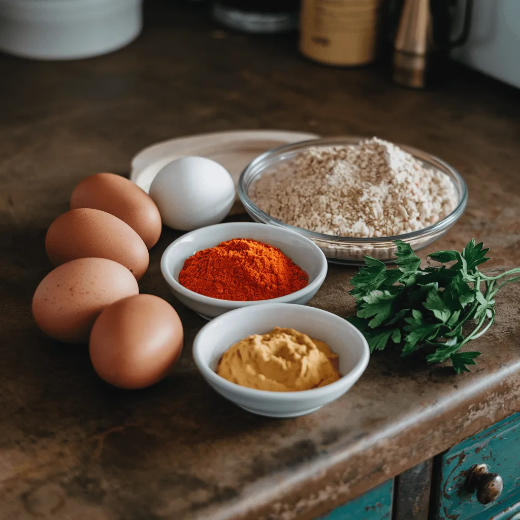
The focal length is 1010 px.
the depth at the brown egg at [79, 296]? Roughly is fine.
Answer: 0.56m
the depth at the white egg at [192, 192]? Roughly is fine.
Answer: 0.67m
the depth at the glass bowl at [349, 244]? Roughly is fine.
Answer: 0.64m
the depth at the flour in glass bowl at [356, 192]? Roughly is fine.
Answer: 0.67m
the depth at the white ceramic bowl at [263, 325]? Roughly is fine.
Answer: 0.57m
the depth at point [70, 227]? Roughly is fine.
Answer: 0.61m
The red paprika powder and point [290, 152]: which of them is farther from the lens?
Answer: point [290, 152]
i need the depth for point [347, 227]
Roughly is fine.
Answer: 0.66m
